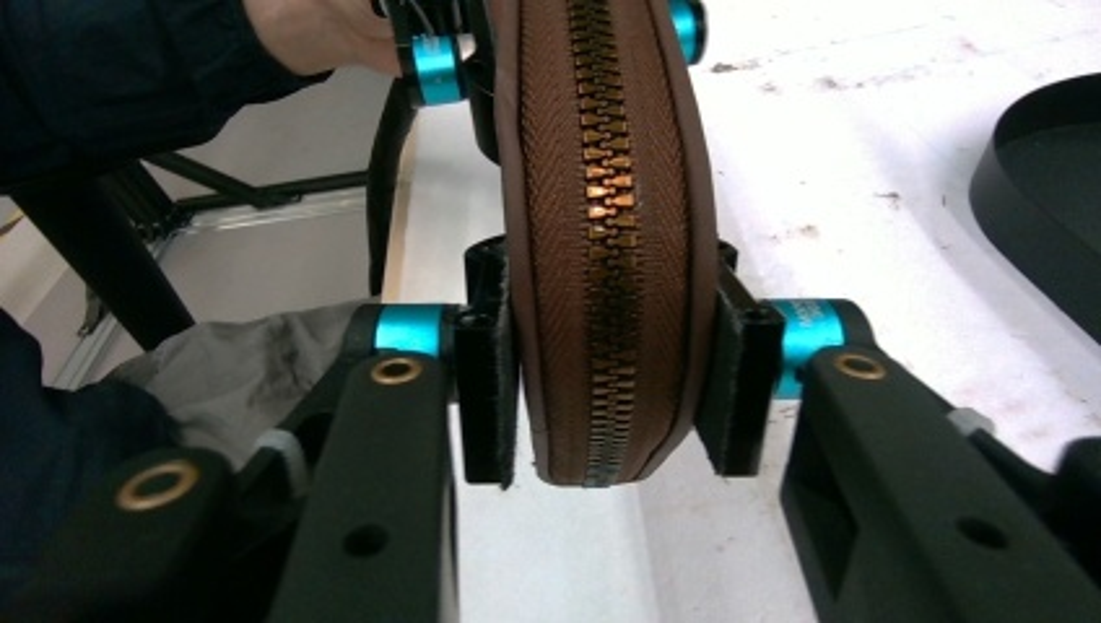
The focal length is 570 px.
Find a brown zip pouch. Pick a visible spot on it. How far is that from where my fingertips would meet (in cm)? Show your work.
Where the fingertips would meet: at (594, 343), depth ≈ 11.2 cm
Brown zip pouch: at (606, 170), depth ≈ 7.8 cm
Forward = object depth − fingertip depth = 7.8 − 11.2 = -3.4 cm
Right of the fingertips ≈ -0.1 cm
Down from the fingertips ≈ -2.6 cm
Straight-line distance = √(forward² + right² + down²) = √((-3.4)² + (-0.1)² + (-2.6)²) = 4.3 cm
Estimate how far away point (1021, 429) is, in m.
0.197
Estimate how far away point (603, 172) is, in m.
0.078
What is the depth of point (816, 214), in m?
0.285
